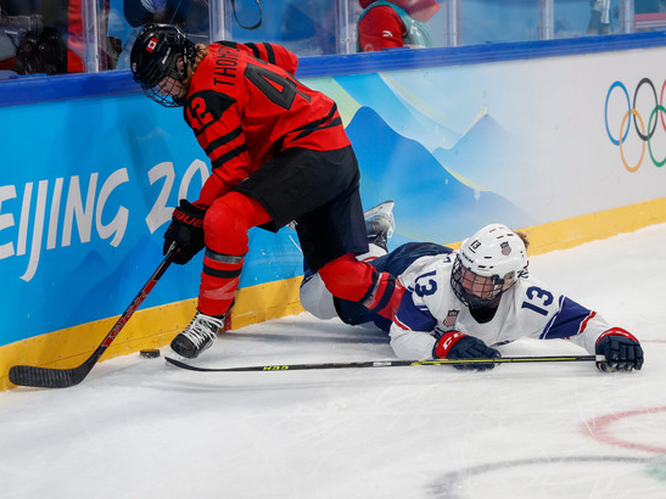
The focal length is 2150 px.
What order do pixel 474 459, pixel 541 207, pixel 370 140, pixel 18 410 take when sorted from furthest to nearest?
pixel 541 207 → pixel 370 140 → pixel 18 410 → pixel 474 459

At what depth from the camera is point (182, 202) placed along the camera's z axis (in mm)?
7251

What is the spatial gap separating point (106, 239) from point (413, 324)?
1175 millimetres

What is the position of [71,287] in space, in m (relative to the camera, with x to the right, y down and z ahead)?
(-0.89, 0.13, 7.29)

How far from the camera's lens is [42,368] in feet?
22.3

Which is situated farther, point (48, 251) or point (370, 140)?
point (370, 140)

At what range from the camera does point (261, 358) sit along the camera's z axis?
758 cm

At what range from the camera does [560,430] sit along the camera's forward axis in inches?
222

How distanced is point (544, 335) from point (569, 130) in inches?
200

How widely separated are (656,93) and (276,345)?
5.85m

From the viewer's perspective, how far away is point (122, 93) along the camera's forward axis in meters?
7.68

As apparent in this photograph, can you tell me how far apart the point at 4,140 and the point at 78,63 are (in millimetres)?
900

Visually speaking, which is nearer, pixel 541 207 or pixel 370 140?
pixel 370 140

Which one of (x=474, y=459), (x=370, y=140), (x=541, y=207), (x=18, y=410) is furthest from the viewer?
(x=541, y=207)

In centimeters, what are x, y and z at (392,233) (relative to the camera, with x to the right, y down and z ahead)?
(27, -7, 970)

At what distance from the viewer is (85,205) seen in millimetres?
7339

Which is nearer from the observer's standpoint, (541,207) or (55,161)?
(55,161)

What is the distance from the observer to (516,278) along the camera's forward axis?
6.79m

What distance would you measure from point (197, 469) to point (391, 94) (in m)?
4.92

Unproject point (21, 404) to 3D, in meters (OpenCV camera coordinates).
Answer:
(-0.94, 0.47, 6.46)

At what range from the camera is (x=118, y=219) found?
763 cm

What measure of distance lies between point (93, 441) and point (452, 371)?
1555 mm

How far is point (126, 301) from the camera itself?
7.73m
